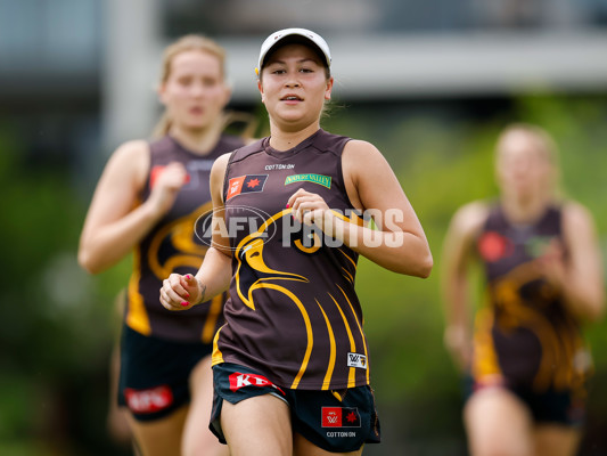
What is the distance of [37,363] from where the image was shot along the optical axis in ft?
104

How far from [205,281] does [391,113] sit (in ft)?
154

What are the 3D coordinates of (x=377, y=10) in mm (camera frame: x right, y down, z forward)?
(1961, -5747, 55409)

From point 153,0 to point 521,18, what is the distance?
382 inches

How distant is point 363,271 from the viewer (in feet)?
87.7

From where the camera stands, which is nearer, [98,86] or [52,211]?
[52,211]

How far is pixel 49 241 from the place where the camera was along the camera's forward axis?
1309 inches

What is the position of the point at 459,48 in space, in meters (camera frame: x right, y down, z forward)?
(4.01, -4.61, 53.76)

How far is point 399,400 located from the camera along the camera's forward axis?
87.0 ft

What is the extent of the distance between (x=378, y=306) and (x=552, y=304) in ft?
41.5

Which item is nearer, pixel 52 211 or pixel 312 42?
pixel 312 42

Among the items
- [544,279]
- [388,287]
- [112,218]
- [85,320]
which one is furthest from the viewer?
[85,320]

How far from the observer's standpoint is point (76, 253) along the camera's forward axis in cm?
3275

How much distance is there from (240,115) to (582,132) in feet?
55.8

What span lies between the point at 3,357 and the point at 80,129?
27160mm

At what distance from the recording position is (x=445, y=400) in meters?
26.9

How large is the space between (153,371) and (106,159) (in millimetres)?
22576

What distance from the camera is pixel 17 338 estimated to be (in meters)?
32.0

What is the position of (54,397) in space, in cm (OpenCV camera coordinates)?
(-388, 263, 3256)

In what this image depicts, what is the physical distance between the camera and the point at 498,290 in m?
14.0

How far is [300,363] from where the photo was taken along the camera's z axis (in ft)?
24.4

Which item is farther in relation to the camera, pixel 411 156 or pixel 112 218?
pixel 411 156

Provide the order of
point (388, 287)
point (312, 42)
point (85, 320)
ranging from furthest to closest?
point (85, 320) > point (388, 287) > point (312, 42)
